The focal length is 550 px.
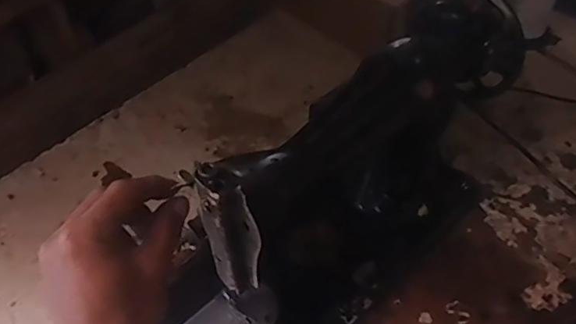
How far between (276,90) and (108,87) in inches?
10.38

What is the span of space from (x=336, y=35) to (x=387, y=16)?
4.04 inches

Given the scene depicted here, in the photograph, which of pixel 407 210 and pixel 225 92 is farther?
pixel 225 92

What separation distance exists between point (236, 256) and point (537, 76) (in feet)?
1.69

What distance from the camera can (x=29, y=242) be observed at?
1.953ft

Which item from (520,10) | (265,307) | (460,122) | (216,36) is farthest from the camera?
(216,36)

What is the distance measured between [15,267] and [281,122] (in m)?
0.34

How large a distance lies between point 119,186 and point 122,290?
0.219ft

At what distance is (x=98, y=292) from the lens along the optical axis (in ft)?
1.09

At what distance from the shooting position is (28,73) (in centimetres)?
75.4

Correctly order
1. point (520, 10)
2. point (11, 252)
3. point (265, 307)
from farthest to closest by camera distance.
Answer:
point (520, 10), point (11, 252), point (265, 307)

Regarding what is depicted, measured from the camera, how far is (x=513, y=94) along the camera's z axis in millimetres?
694

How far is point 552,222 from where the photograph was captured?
58.9 centimetres

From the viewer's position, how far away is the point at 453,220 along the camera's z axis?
1.950ft

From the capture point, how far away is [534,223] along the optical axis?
589 millimetres

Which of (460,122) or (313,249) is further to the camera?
(460,122)

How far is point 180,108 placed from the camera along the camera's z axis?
2.371 feet

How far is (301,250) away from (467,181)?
21.4 centimetres

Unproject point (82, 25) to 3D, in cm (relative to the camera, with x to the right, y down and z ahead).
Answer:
(-28.8, -19.1, 78.7)

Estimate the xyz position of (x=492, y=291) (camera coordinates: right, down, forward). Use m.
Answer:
(0.205, 0.130, 0.538)

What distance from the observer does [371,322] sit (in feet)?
1.70

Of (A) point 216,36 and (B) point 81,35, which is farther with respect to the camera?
(A) point 216,36

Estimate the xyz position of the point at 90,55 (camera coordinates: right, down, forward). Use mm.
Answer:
(-283, -152, 802)
